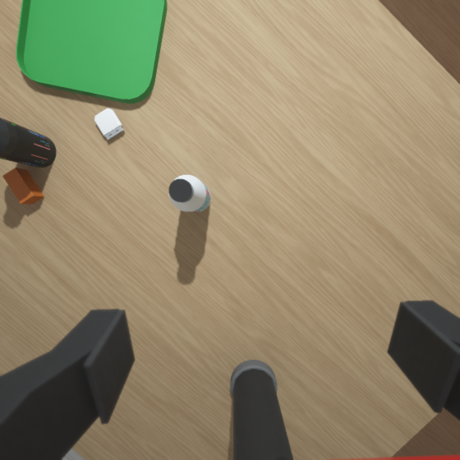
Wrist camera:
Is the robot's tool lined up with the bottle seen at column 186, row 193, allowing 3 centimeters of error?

no

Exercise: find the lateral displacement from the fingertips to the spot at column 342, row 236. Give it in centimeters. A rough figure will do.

Just about 21 centimeters right.

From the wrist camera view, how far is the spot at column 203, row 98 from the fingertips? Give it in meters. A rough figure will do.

About 0.44 meters straight-line.

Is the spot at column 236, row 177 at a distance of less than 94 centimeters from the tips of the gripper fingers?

yes

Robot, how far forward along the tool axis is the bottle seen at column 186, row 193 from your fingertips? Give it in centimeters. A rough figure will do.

23 centimeters forward.

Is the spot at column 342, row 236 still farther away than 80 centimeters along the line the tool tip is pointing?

no

